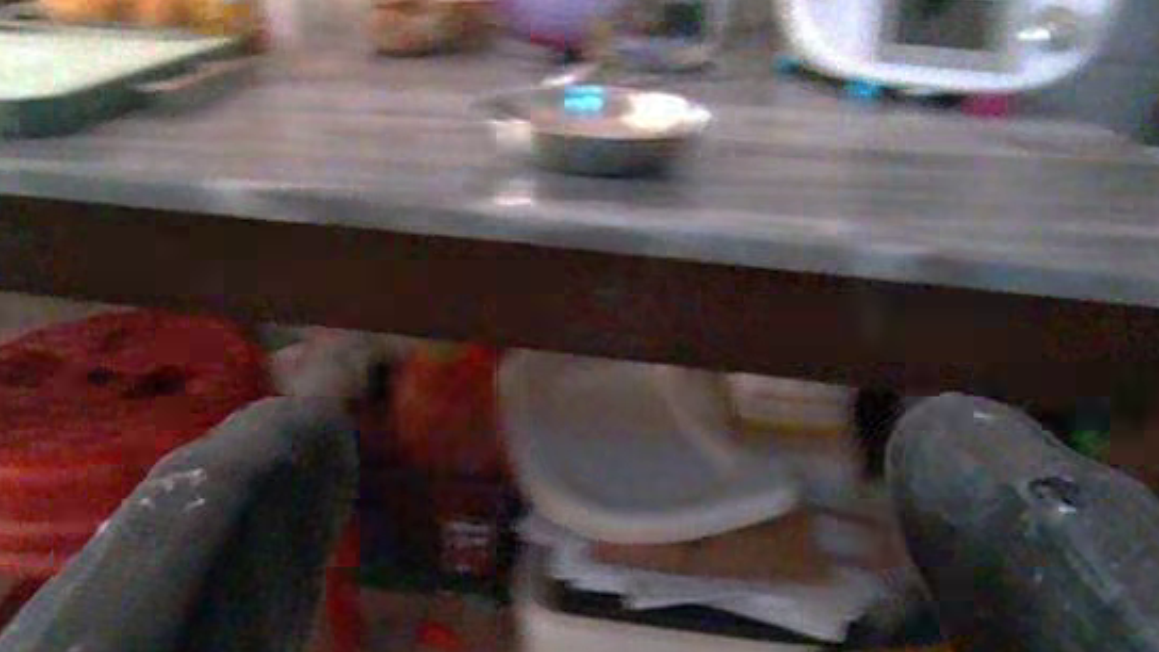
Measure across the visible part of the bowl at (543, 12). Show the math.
Physical span ≈ 11.1 cm
Edges: (501, 12), (614, 12)
Span in the image = 614 - 501 = 113 px
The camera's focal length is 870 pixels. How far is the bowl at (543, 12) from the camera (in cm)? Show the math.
Distance = focal length · physical span / span in the image = 870 · 11.1 / 113 = 85.5 cm
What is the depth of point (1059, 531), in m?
0.07
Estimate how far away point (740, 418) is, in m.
1.01
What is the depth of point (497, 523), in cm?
110.6
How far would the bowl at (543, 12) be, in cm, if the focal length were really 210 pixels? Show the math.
Distance = focal length · physical span / span in the image = 210 · 11.1 / 113 = 20.6 cm
